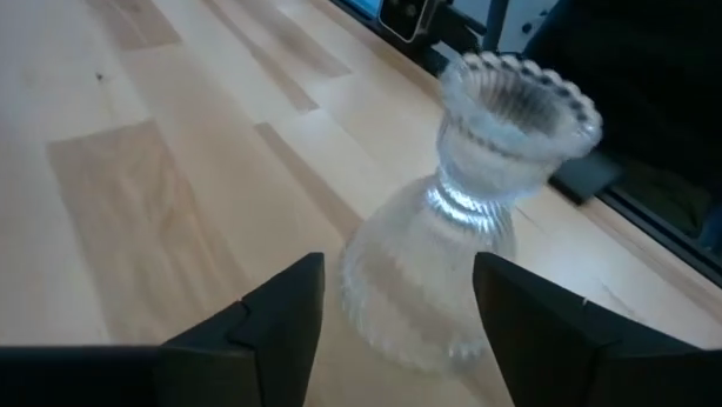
The distance from the camera to the spot at (108, 135) is 205 mm.
The range from the camera to the spot at (368, 162) is 226 mm.
The distance from the camera to the spot at (641, 233) is 225 mm.
The spot at (216, 293) lies at roughly 155 mm from the camera.
Between the spot at (590, 52) and the spot at (453, 191), the nearer to the camera turns out to be the spot at (453, 191).
Measured from the camera, the spot at (268, 13) is 343 mm away.
